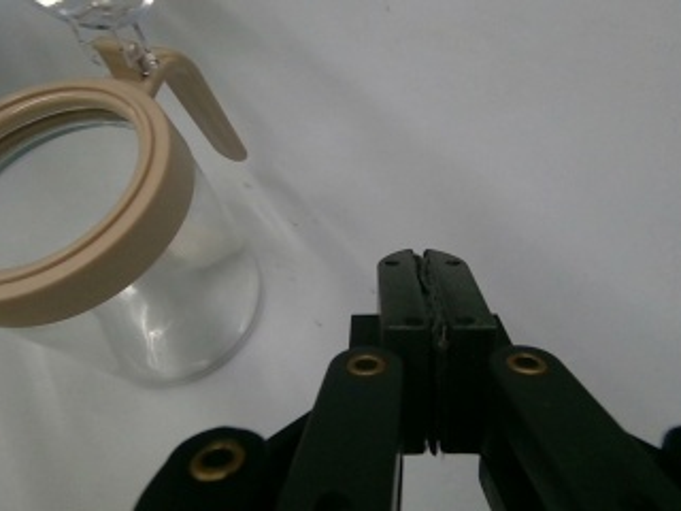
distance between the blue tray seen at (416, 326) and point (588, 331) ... blue tray not visible
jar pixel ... (90, 245)
